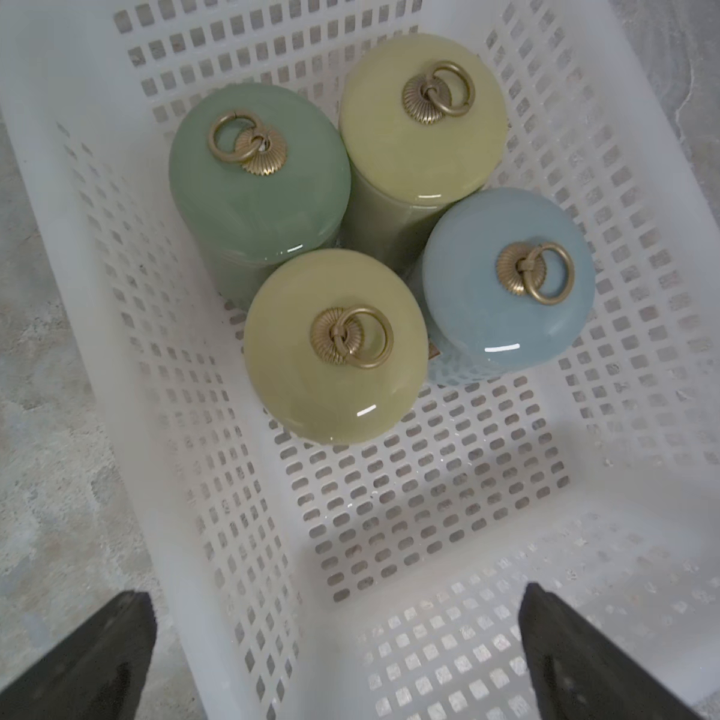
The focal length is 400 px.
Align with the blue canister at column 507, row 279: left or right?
right

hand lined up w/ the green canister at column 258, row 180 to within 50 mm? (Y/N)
N

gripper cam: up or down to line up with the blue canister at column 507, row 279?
up

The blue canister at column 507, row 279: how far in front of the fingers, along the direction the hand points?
about 108 mm

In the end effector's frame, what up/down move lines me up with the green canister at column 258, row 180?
up: 80 mm

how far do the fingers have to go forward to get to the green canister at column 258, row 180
about 123 mm

